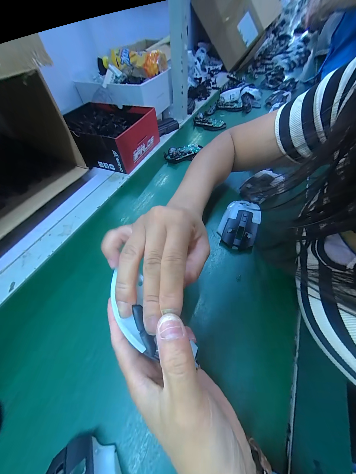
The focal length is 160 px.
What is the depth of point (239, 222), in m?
0.277
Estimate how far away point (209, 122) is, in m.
0.533
